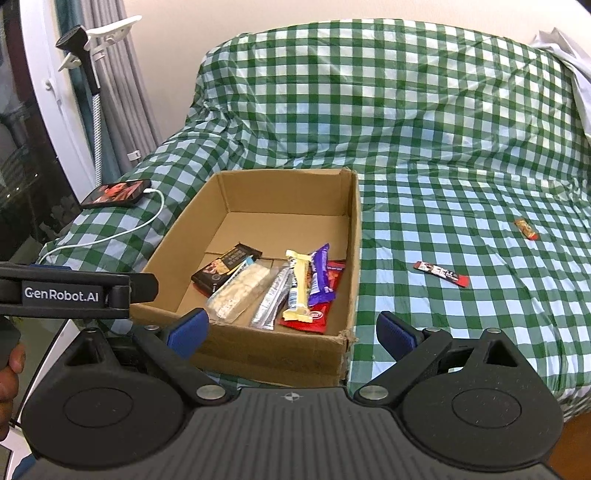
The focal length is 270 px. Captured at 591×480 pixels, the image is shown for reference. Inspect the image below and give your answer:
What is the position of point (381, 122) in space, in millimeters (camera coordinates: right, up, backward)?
(243, 339, -671)

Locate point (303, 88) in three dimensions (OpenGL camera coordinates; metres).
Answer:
(0.031, 0.441, -0.683)

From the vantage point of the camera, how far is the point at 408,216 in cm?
56.6

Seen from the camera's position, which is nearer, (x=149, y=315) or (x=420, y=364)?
(x=420, y=364)

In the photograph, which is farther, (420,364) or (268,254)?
(268,254)

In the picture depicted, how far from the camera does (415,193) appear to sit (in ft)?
2.04

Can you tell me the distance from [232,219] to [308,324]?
1.009ft

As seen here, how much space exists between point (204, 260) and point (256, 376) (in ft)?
0.81

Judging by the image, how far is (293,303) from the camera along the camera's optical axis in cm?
36.6

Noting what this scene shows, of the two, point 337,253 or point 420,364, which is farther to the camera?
point 337,253

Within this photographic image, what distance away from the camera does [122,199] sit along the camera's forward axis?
434 millimetres

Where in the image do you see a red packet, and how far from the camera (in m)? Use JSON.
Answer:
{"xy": [314, 315], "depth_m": 0.372}

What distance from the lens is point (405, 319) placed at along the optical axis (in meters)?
0.38

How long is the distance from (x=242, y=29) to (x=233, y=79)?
258 mm

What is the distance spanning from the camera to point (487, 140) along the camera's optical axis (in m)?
0.60

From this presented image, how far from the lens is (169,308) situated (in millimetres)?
395

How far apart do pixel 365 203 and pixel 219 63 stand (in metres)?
0.60

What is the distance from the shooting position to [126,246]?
0.40m
